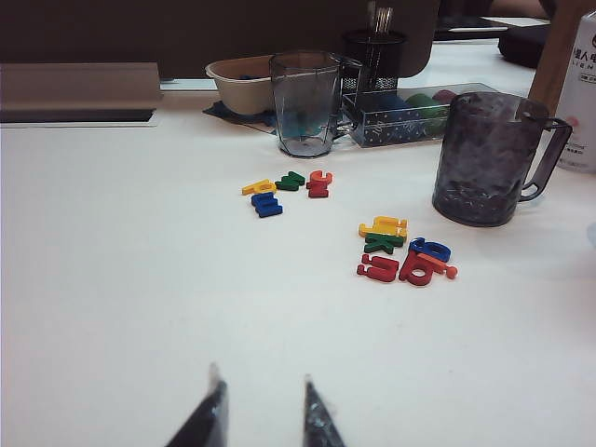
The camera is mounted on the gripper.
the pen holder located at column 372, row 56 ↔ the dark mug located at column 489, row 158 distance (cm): 30
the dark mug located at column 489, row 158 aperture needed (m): 0.10
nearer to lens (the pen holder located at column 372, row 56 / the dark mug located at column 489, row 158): dark mug
